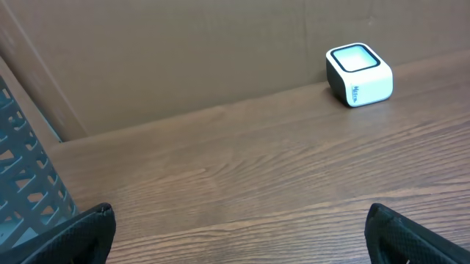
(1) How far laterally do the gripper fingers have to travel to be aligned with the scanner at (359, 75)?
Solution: The arm's lateral step to align the jaws with the scanner at (359, 75) is 22.7 centimeters right.
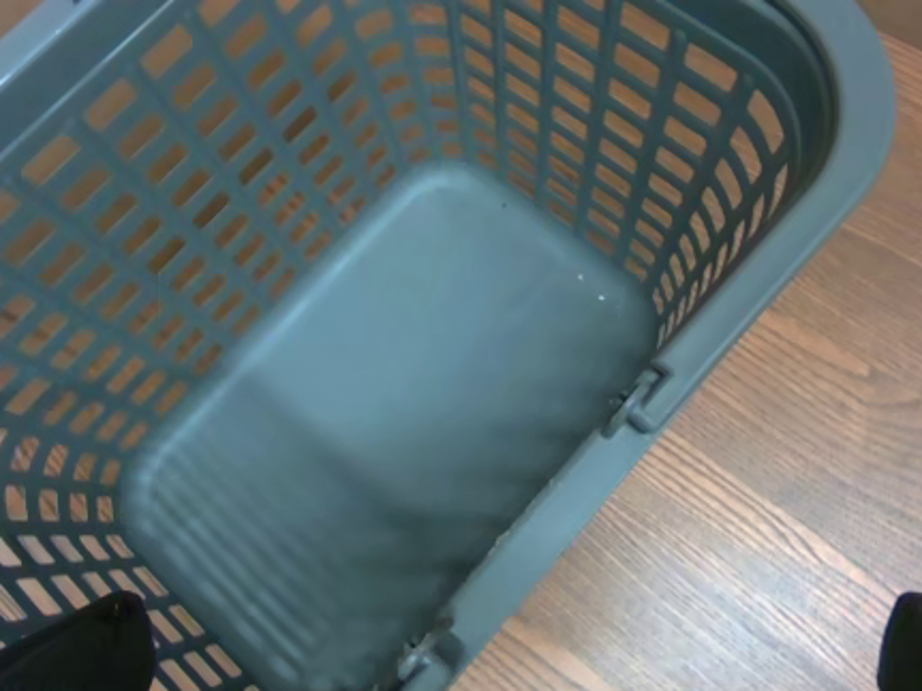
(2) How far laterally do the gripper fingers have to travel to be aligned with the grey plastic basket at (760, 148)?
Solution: The arm's lateral step to align the jaws with the grey plastic basket at (760, 148) is 10.4 centimeters right.
